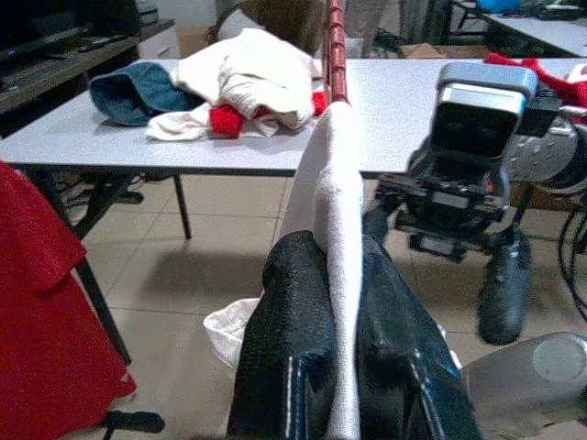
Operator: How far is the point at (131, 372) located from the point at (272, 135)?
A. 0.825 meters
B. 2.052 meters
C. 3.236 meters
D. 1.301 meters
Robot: A.
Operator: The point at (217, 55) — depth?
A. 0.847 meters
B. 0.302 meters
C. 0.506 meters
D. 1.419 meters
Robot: A.
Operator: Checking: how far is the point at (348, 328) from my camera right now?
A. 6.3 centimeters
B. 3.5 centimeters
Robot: A.
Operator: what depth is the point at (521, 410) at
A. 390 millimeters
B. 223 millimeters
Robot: A.
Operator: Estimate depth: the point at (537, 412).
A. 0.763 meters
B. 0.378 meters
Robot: B.
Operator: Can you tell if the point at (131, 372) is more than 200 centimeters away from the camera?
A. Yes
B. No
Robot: B.
